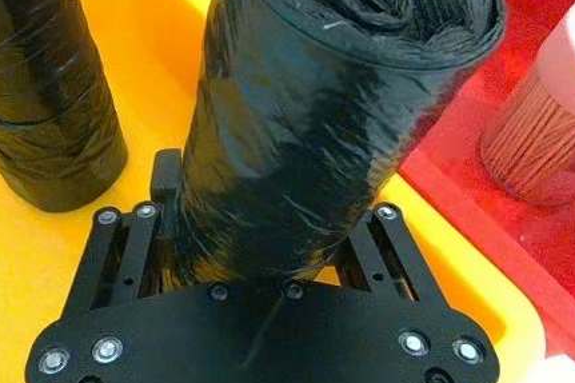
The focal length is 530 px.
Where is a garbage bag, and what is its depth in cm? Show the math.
Location: (356, 11)
Opposite edges: (202, 71), (440, 112)
Size in the image = √((440 − 202)² + (112 − 71)²) = 242 px
Physical size ≈ 4.1 cm
Depth = focal length × physical size / size in the image = 530 × 4.1 / 242 = 9.0 cm
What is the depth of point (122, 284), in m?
0.128
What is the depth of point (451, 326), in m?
0.106
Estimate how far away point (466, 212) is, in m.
0.145
